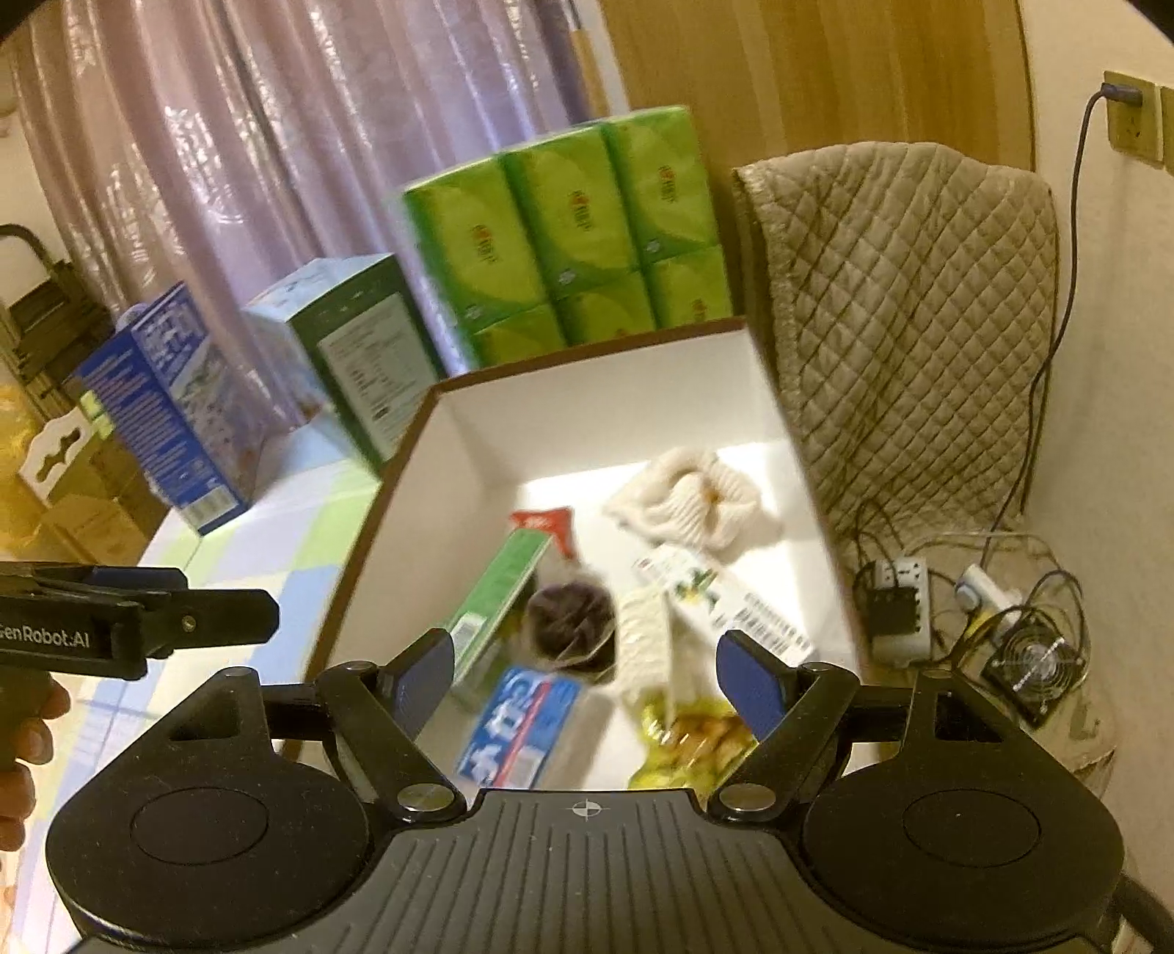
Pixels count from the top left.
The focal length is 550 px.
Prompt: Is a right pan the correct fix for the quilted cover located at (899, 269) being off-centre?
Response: yes

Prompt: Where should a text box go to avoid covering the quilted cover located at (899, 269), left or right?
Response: left

